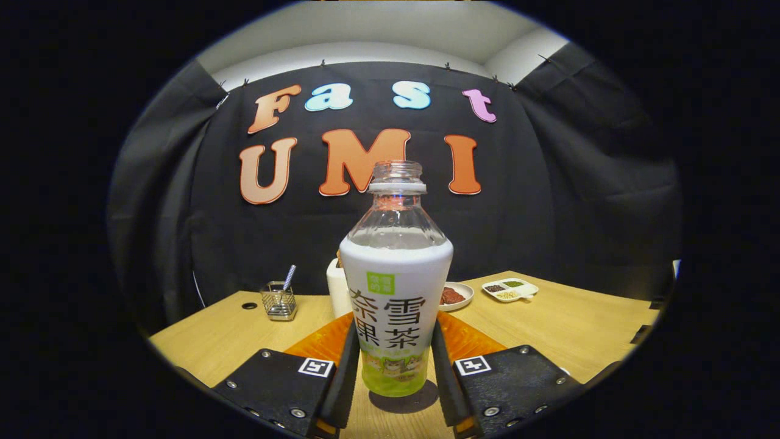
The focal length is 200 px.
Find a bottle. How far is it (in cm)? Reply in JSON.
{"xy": [397, 247], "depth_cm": 8.4}
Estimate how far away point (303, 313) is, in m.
0.436
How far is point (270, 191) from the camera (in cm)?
64.1
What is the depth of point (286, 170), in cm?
65.0
